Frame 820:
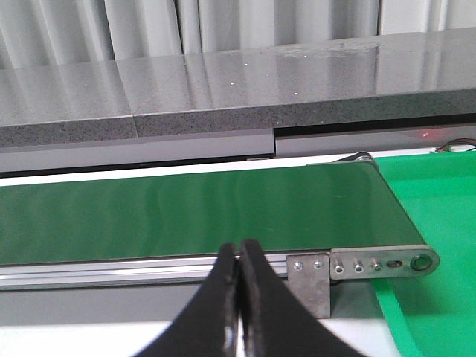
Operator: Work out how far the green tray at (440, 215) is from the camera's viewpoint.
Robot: 17.0 inches
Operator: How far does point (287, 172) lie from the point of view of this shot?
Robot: 16.5 inches
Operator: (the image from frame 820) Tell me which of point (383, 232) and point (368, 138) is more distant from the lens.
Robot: Point (368, 138)
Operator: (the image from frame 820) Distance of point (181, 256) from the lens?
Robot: 12.1 inches
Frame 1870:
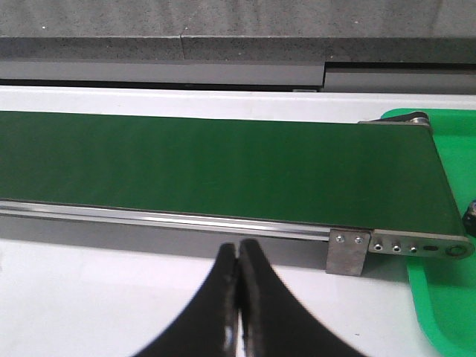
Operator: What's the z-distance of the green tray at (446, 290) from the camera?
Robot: 13.5 inches
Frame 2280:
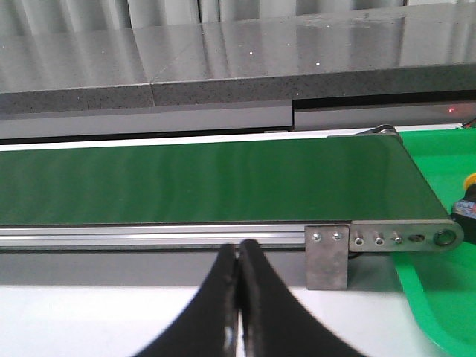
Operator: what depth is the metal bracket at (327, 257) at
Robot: 11.9 inches
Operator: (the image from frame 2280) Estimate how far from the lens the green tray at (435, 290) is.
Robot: 12.0 inches
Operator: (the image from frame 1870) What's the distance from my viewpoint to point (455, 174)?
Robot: 17.7 inches
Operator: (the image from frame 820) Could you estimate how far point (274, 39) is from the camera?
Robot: 44.3 inches
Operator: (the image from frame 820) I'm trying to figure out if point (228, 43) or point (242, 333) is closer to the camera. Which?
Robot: Point (242, 333)
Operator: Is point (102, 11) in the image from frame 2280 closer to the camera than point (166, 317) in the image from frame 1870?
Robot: No
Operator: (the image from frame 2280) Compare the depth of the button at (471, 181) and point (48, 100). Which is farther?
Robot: Point (48, 100)
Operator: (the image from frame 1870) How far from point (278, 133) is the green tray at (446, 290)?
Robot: 8.9 inches
